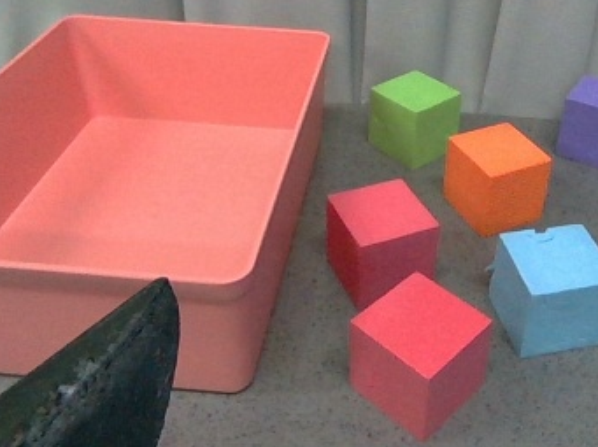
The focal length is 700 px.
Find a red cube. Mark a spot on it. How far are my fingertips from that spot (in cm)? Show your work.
Where the fingertips would meet: pixel (471, 305), depth ~ 10.2 cm
Red cube: pixel (420, 342), depth ~ 38.7 cm
Ahead = object depth - fingertip depth = 38.7 - 10.2 = 28.5 cm
Right of the fingertips ~ 0.1 cm
Down from the fingertips ~ 7.2 cm
Total distance = sqrt(ahead**2 + right**2 + down**2) = sqrt(28.5**2 + 0.1**2 + 7.2**2) = 29.4 cm
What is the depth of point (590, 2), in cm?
66.1
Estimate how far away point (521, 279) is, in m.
0.44
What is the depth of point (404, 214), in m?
0.48
